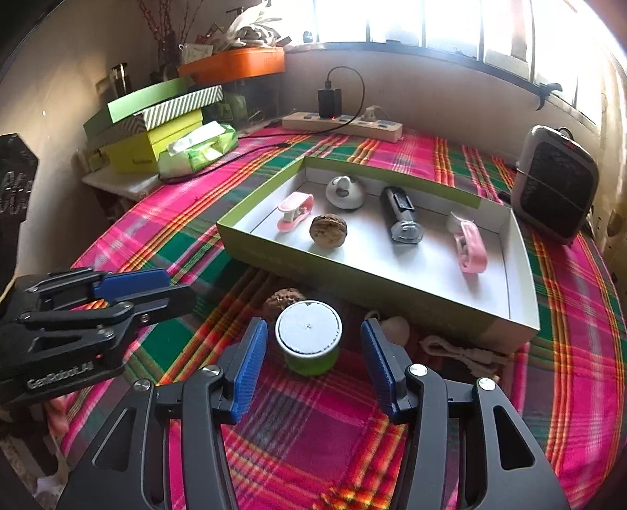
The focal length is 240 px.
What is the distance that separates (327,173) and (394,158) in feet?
0.467

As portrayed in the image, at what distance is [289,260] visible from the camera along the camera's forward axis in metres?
0.161

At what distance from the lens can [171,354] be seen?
14.1 centimetres

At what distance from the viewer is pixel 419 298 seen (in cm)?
12.5

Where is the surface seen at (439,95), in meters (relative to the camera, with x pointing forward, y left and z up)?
(0.399, -0.295, 0.388)

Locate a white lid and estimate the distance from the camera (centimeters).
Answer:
(308, 339), 11.5 centimeters

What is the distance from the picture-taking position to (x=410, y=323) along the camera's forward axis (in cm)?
14.7

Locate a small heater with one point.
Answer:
[555, 188]

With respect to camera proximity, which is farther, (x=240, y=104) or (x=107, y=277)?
(x=240, y=104)

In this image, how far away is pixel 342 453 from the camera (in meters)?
0.098

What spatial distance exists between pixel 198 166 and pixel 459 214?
369 mm

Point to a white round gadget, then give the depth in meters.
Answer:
[345, 189], 0.232 meters

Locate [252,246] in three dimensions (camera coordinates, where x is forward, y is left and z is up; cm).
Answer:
(17.1, 4.3, 1.2)

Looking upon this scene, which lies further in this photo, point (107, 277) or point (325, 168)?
point (325, 168)

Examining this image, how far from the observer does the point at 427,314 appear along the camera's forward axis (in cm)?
13.0

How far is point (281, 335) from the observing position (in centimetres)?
11.8

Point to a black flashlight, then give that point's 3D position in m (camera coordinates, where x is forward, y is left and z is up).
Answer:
(401,214), at (0.197, -0.077, 0.042)

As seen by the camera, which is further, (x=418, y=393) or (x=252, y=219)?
(x=252, y=219)

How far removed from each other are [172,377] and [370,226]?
20.6cm

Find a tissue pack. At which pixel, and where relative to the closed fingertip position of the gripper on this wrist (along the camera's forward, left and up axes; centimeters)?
[200,151], offset (20.0, 18.1, 21.6)

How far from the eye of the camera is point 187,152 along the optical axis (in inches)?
12.28

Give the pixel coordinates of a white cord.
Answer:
(463, 355)

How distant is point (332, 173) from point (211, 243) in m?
0.153
